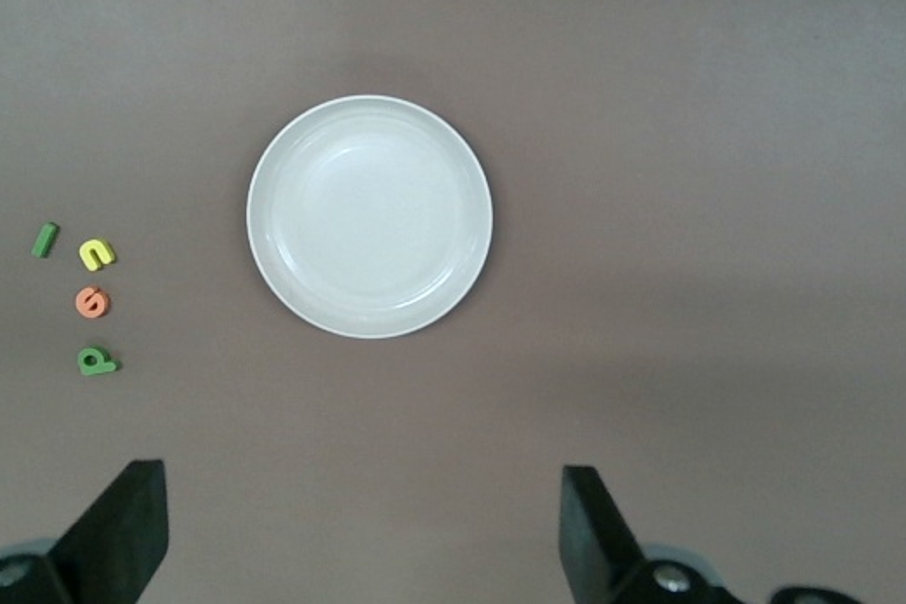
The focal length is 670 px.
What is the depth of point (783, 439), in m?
0.587
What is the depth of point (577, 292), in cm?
57.1
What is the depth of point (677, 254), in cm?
56.4
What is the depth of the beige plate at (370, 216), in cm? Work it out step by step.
Actual size ≈ 19.8 cm
Edges: (247, 217), (492, 217)
Size in the image = 492 - 247 = 245 px
Depth = focal length × actual size / size in the image = 670 × 19.8 / 245 = 54.1 cm
